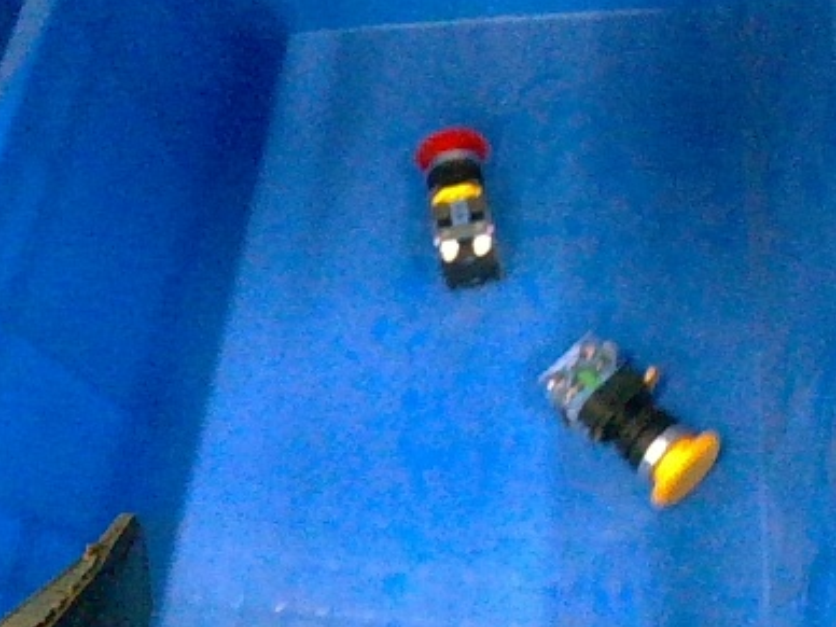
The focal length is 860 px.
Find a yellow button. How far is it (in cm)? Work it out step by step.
Location: (690, 460)
Opposite edges: (651, 497), (715, 433)
Apparent span = √((715 − 651)² + (497 − 433)²) = 91 px
Physical span ≈ 3.8 cm
Distance from the camera = focal length × physical span / apparent span = 860 × 3.8 / 91 = 35.9 cm
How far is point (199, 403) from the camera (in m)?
0.452
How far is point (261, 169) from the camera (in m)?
0.519
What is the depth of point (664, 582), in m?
0.362
